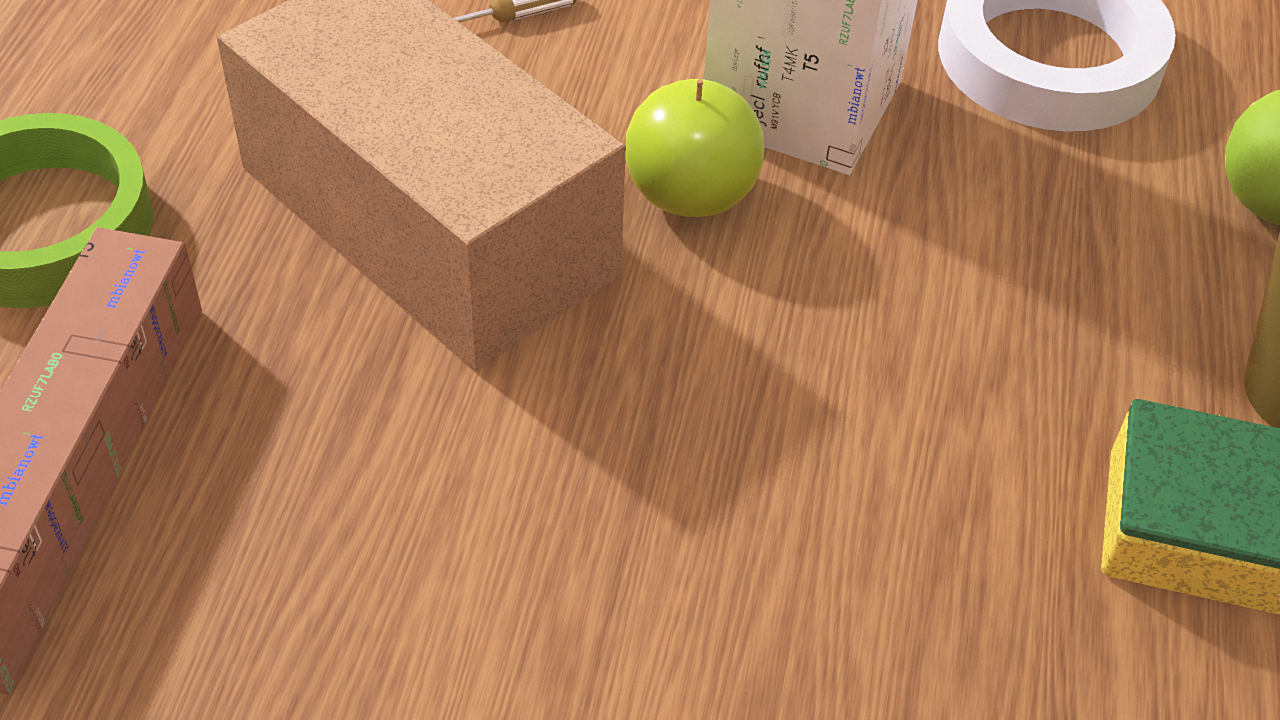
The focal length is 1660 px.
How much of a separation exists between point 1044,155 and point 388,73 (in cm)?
31.0

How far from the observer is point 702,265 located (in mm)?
730

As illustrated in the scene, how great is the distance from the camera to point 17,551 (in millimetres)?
572

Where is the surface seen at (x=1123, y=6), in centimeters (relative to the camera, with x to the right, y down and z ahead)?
(24.0, -17.5, 82.5)

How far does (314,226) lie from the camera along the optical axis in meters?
0.732

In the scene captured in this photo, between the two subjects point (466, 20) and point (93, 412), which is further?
point (466, 20)

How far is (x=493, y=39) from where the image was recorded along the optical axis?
82.4cm

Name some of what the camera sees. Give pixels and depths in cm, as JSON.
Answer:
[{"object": "box", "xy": [429, 164], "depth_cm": 65.4}]

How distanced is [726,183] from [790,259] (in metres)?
0.047

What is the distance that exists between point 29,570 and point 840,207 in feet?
1.244

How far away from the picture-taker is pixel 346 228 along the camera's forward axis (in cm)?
70.6

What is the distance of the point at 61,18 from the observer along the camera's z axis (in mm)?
823

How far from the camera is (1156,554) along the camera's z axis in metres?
0.613

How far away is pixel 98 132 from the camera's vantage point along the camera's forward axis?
736 millimetres

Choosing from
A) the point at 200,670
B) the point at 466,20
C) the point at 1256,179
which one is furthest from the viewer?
the point at 466,20

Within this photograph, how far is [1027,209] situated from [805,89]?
0.117 metres

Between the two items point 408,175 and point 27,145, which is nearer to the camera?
point 408,175

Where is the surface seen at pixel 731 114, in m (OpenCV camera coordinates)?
(0.039, -0.105, 0.714)
